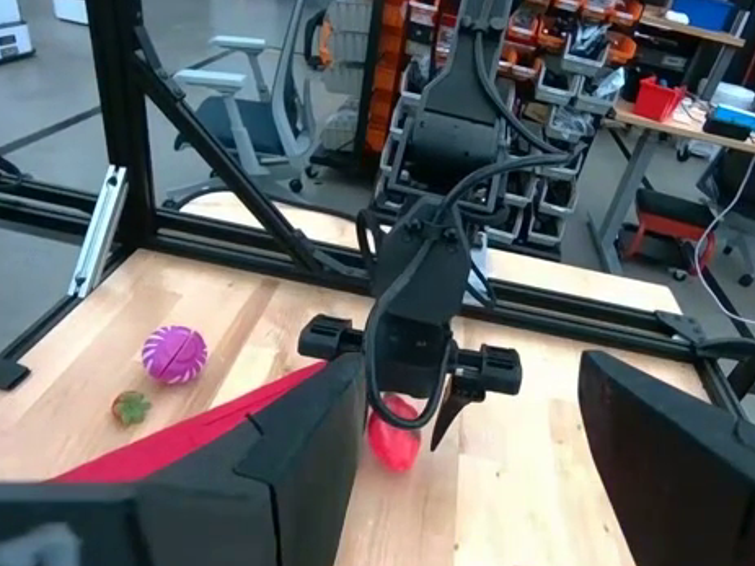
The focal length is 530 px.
Query: Sideways move to line up with the purple fruit at (173,348), please. Roughly is fine. Reply in plain English.
Result: Maybe 23 centimetres to the left.
Query: The red cloth at (162,449): lateral and vertical shift needed to align the TCP? Roughly is fine. Reply in plain English.
Result: I'd say 22 centimetres to the left and 23 centimetres down.
Query: how far do the fingers have to go forward to get to the red cloth at (162,449)
Roughly is fine. Reply in plain English.
Result: Close to 26 centimetres.
Query: How far does the hand have to reach forward to get level with the purple fruit at (173,348)? Roughly is fine. Reply in plain English.
Result: Roughly 33 centimetres.
